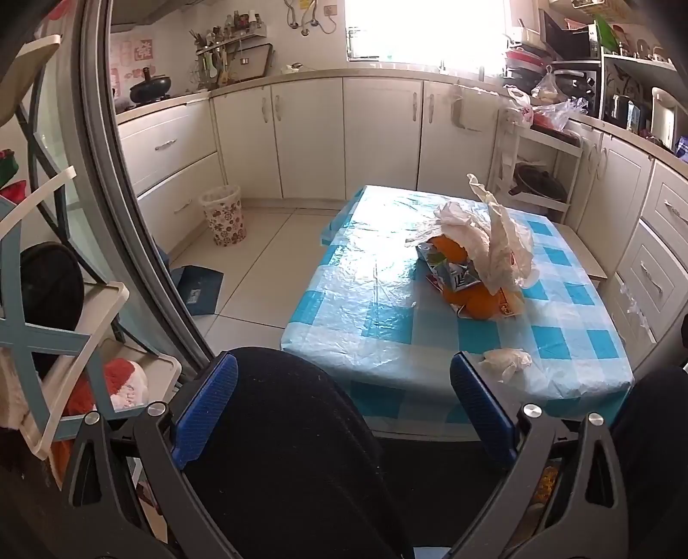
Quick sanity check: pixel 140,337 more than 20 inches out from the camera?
No
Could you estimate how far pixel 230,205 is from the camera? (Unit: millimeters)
1102 millimeters
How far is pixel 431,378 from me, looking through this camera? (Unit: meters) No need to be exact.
0.23 meters
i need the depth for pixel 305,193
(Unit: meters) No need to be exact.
1.38 meters
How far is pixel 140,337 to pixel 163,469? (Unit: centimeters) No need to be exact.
43 centimeters
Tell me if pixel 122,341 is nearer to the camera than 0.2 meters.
No
